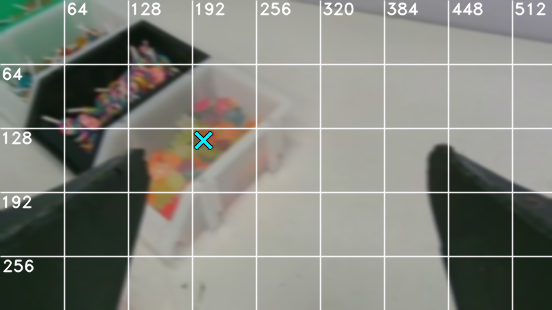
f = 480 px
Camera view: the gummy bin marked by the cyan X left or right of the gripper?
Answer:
left
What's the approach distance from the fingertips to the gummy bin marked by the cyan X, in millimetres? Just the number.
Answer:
208
